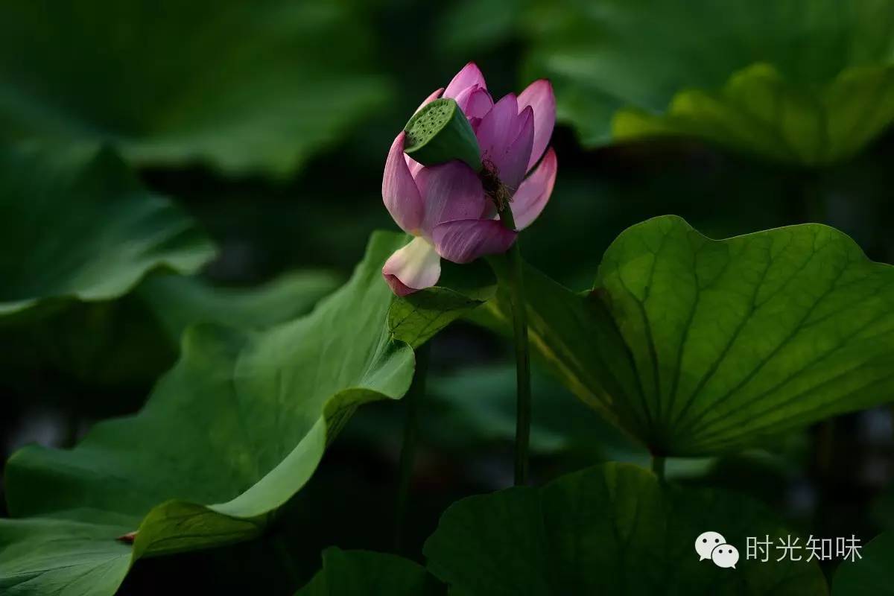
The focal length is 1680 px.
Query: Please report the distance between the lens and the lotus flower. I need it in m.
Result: Approx. 1.041 meters
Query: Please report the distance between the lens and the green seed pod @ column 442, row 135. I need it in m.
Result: Approx. 1.009 meters
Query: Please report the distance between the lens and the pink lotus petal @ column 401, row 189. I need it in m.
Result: Approx. 1.060 meters
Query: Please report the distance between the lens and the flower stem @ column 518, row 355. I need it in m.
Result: Approx. 1.085 meters
